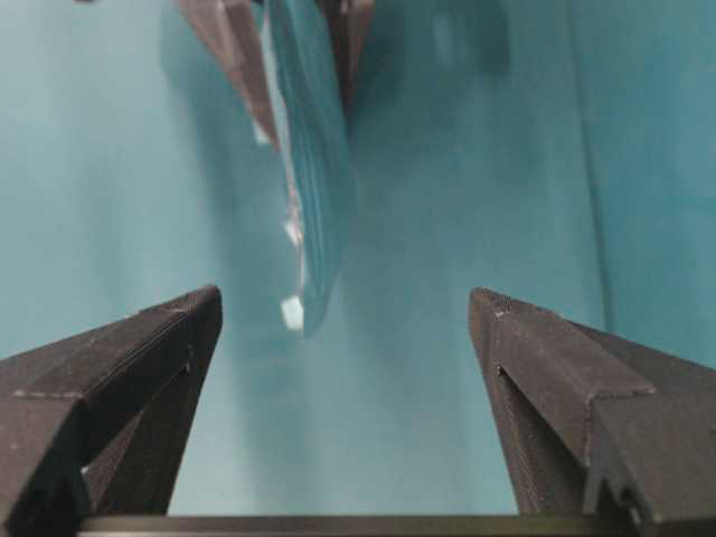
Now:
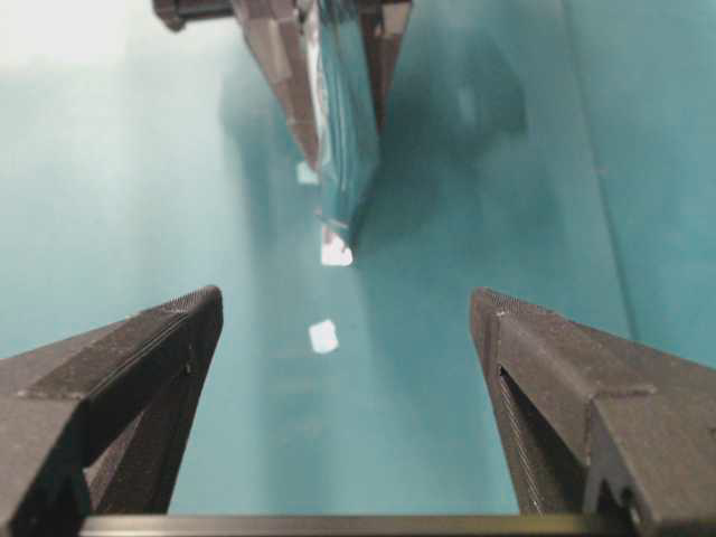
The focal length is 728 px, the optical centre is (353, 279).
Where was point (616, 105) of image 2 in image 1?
[609, 34]
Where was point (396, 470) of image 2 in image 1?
[374, 436]
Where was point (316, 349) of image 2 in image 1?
[289, 326]
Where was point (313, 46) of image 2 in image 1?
[276, 95]
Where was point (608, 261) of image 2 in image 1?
[587, 217]
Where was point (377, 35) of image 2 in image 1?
[344, 12]
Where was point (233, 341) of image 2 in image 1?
hidden
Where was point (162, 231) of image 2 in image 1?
[113, 207]
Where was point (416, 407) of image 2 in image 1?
[392, 377]
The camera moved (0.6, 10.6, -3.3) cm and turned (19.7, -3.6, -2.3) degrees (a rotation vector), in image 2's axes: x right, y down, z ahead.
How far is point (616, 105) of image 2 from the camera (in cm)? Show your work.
Same point in image 1: (609, 34)
Lens distortion: small
With the camera's turn undone = (609, 34) rotated by (-19.7, 3.6, 2.3) degrees = (652, 301)
Parallax in y = 301 − 105 = 196 px
Pixels from centre = 301 − 279 = 22 px
Depth = (focal length × move down − pixels from centre × move ahead) ÷ parallax = (728 × 10.6 − 22 × (-3.3)) ÷ 196 = (7716.8 − (-72.6)) ÷ 196 = 7789.4 ÷ 196 = 39.7 cm
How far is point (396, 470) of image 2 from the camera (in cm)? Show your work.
Same point in image 1: (374, 436)
Lens distortion: small
With the camera's turn undone = (374, 436) rotated by (-19.7, 3.6, 2.3) degrees = (414, 735)
Parallax in y = 735 − 470 = 265 px
Pixels from centre = 735 − 279 = 456 px
Depth = (focal length × move down − pixels from centre × move ahead) ÷ parallax = (728 × 10.6 − 456 × (-3.3)) ÷ 265 = (7716.8 − (-1504.8)) ÷ 265 = 9221.6 ÷ 265 = 34.8 cm
